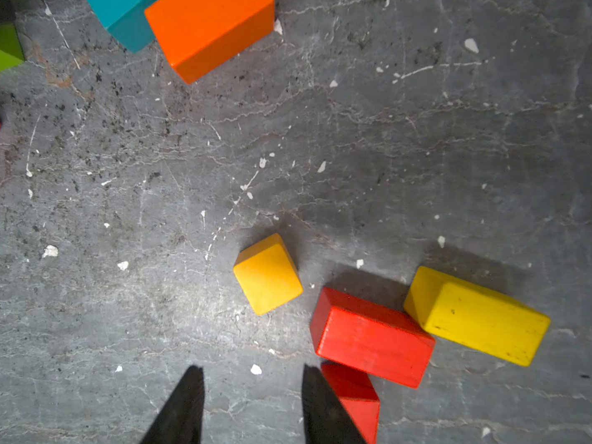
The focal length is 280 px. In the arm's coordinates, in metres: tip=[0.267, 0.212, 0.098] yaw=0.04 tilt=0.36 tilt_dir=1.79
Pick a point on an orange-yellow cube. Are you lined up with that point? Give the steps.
Orange-yellow cube: at (267, 274)
Where the gripper would land: (268, 305)
Gap right in the image: about 0.000 m
Gap up in the image: about 0.017 m
Image right, in the arm's axes = (cos(yaw), sin(yaw)) = (cos(0.04), sin(0.04)) = (0.999, 0.040)
Image up, in the arm's axes = (-sin(yaw), cos(yaw)) = (-0.040, 0.999)
Move = gap right * image right + gap up * image up = 0.000 * (0.999, 0.040) + 0.017 * (-0.040, 0.999) = (-0.001, 0.017) m
Target = tip + move = (0.267, 0.212) + (-0.001, 0.017) = (0.266, 0.229) m
Distance to move = sqrt((-0.001)^2 + 0.017^2) = 0.017 m
Lined up (within 0.02 m)? 0.017 < 0.02, so yes
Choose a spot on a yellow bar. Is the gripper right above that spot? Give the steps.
Yellow bar: at (477, 314)
Where the gripper would land: (268, 305)
Gap right in the image: about 0.112 m
Gap up in the image: about -0.001 m
Image right, in the arm's axes = (cos(yaw), sin(yaw)) = (cos(0.04), sin(0.04)) = (0.999, 0.040)
Image up, in the arm's axes = (-sin(yaw), cos(yaw)) = (-0.040, 0.999)
Move = gap right * image right + gap up * image up = 0.112 * (0.999, 0.040) + (-0.001) * (-0.040, 0.999) = (0.112, 0.003) m
Target = tip + move = (0.267, 0.212) + (0.112, 0.003) = (0.379, 0.215) m
Distance to move = sqrt(0.112^2 + 0.003^2) = 0.112 m
Lined up (within 0.02 m)? 0.112 >= 0.02, so no
